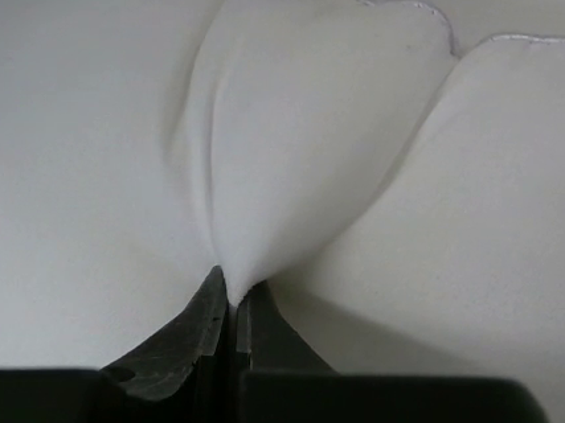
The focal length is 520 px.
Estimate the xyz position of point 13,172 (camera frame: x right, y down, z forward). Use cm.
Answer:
(-9.6, -1.4, 18.1)

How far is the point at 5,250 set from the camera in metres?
0.18

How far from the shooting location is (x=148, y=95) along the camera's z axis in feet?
0.55

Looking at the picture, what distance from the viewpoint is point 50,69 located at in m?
0.18

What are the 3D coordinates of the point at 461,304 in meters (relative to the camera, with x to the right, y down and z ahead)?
(0.045, 0.023, 0.132)

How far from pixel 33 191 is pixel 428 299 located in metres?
0.14

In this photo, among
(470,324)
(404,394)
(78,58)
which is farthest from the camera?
(78,58)

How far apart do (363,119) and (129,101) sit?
7.9cm

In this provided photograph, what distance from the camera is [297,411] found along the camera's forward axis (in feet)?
0.10

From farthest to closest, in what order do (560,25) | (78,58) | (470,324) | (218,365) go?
(560,25) → (78,58) → (470,324) → (218,365)

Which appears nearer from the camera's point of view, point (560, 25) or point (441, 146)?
point (441, 146)

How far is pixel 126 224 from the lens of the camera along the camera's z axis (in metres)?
0.17

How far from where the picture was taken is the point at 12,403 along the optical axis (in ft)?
0.10

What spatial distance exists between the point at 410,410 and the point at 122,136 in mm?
153

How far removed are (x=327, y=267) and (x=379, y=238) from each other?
0.02 metres

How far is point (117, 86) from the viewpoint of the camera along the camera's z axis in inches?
6.77

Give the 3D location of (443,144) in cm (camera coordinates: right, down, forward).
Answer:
(4.3, -1.8, 14.2)

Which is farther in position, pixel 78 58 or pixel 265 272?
pixel 78 58

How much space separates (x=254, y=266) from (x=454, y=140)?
6.3cm

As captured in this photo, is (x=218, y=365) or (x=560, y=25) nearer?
(x=218, y=365)

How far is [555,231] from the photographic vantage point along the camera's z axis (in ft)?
0.43

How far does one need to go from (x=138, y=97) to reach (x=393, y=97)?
82 millimetres

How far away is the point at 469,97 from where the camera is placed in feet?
0.47
